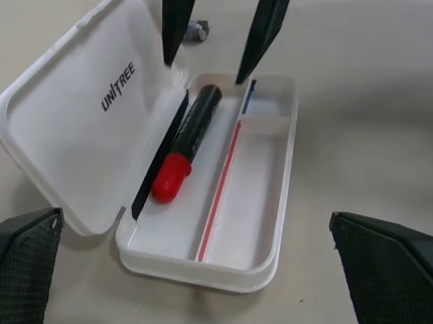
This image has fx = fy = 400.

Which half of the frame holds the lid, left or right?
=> left
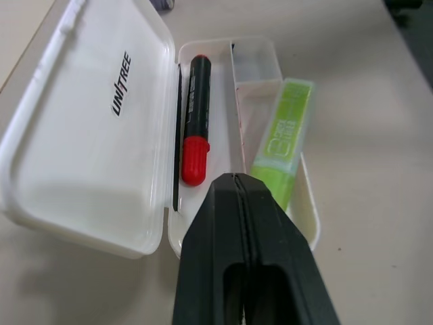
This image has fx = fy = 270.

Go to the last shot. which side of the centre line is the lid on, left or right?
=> left
